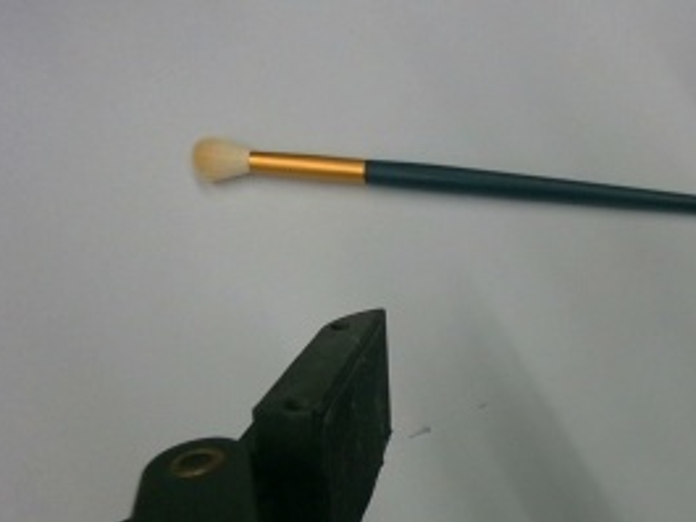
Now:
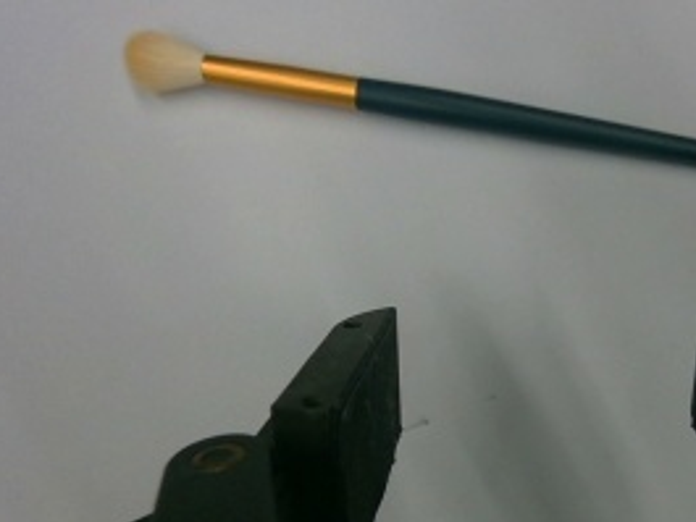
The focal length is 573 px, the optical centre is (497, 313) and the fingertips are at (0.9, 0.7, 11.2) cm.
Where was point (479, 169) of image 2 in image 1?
[463, 222]
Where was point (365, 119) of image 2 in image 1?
[371, 192]
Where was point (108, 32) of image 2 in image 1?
[180, 138]
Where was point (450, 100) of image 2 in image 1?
[438, 172]
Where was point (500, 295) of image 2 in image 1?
[485, 317]
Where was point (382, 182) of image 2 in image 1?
[386, 237]
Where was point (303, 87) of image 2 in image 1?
[324, 170]
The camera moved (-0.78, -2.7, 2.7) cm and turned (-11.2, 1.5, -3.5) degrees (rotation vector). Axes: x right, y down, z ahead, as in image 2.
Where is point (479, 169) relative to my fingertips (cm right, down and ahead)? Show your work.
Same point in image 1: (463, 222)
Lens distortion: small
Corrected for the turn = (463, 222) rotated by (11.2, -1.5, 3.5) degrees = (455, 99)
Shift in y = 99 − 169 = -70 px
Pixels from centre = 99 − 313 = -214 px
Depth = (focal length × move down − pixels from centre × move ahead) ÷ shift = (573 × (-2.7) − (-214) × 2.7) ÷ (-70) = (-1547.1 − (-577.8)) ÷ (-70) = -969.3 ÷ (-70) = 13.8 cm
Right of the camera = (x − centre x) × depth ÷ focal length = (479 − 497) × 13.8 ÷ 573 = -0.4 cm
Down from the camera = (y − centre y) × depth ÷ focal length = (169 − 313) × 13.8 ÷ 573 = -3.5 cm
From the fingertips = (right, down, depth) − fingertips = (-0.4, -3.5, 13.8) − (0.9, 0.7, 11.2) = (-1.3, -4.2, 2.6) cm
Between the fingers? no
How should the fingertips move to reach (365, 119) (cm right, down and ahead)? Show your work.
Same point in image 1: (371, 192)
Lens distortion: small
Corrected for the turn = (371, 192) rotated by (11.2, -1.5, 3.5) degrees = (358, 58)
Shift in y = 58 − 119 = -61 px
Pixels from centre = 58 − 313 = -255 px
Depth = (focal length × move down − pixels from centre × move ahead) ÷ shift = (573 × (-2.7) − (-255) × 2.7) ÷ (-61) = (-1547.1 − (-688.5)) ÷ (-61) = -858.6 ÷ (-61) = 14.1 cm
Right of the camera = (x − centre x) × depth ÷ focal length = (365 − 497) × 14.1 ÷ 573 = -3.2 cm
Down from the camera = (y − centre y) × depth ÷ focal length = (119 − 313) × 14.1 ÷ 573 = -4.8 cm
From the fingertips = (right, down, depth) − fingertips = (-3.2, -4.8, 14.1) − (0.9, 0.7, 11.2) = (-4.1, -5.5, 2.9) cm
Between the fingers? no
